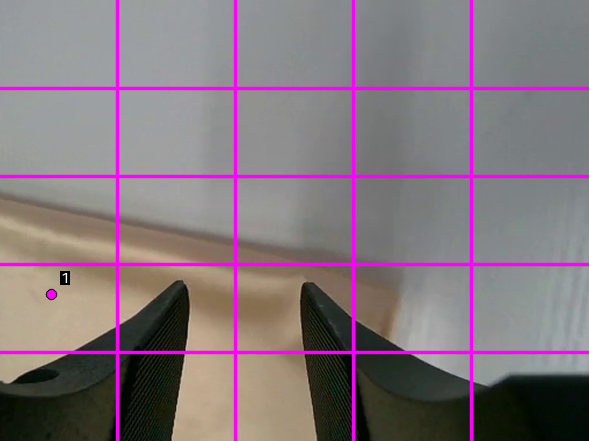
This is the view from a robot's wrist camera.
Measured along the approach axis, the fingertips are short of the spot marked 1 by 3.4 inches.
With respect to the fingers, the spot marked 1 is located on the left.
